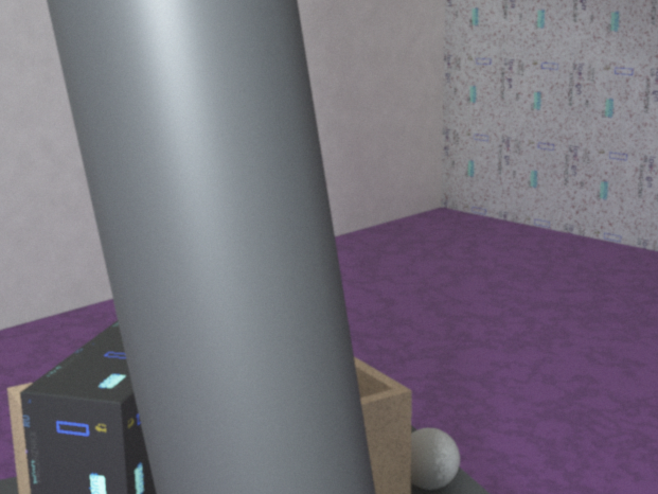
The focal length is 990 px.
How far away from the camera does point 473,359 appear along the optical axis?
2.95 metres

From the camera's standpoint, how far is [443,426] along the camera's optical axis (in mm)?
2530

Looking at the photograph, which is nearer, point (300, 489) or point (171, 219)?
point (171, 219)

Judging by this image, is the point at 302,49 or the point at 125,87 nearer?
the point at 125,87

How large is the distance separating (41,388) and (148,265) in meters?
0.23

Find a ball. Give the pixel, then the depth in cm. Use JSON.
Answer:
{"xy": [432, 458], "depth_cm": 91.5}

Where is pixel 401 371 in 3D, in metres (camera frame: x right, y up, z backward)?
(0.208, -0.359, -2.870)

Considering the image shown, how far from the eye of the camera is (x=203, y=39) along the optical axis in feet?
0.96

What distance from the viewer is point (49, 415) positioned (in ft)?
1.66

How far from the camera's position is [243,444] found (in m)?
0.32

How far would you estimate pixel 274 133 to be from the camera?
308 millimetres

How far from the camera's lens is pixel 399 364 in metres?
2.92

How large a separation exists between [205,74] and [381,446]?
2.044 feet

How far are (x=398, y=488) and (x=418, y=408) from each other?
5.784 feet

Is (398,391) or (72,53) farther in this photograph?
(398,391)

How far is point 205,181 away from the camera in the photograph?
0.30 metres

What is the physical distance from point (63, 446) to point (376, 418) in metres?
0.40

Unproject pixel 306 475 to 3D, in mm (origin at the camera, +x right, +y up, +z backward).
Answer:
(-7, -76, -332)
